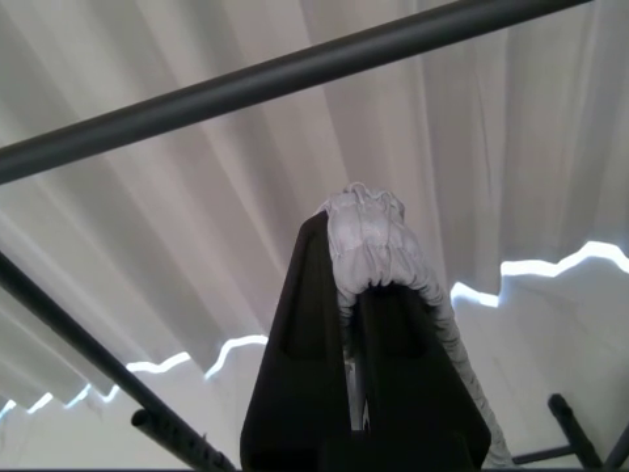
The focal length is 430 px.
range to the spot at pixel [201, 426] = 50.8 inches
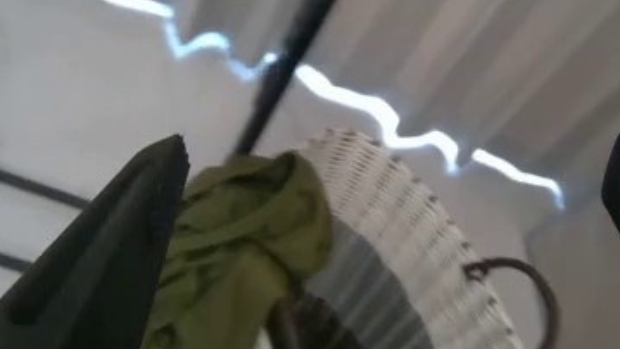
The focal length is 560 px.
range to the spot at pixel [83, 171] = 41.2 inches
